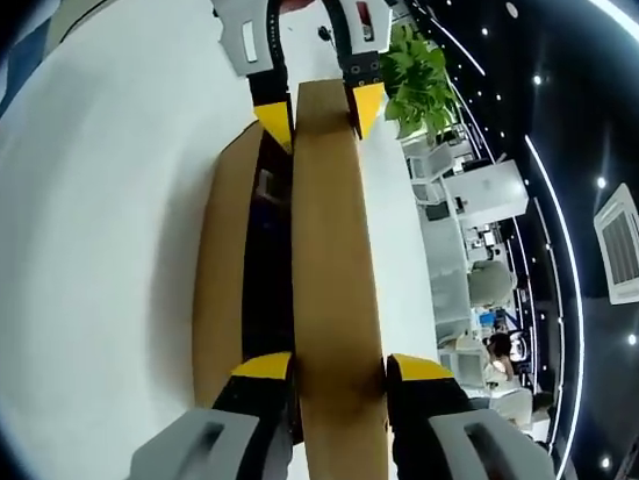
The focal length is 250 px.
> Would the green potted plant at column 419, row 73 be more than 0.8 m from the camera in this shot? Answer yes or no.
no
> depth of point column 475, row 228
About 4.79 m from the camera.
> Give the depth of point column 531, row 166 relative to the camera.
About 3.42 m from the camera.
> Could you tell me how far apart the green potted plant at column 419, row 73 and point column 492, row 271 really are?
Close to 2.32 m.
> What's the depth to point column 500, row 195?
The depth is 4.09 m.
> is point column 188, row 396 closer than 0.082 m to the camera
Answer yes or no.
no
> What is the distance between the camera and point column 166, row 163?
0.21 m.
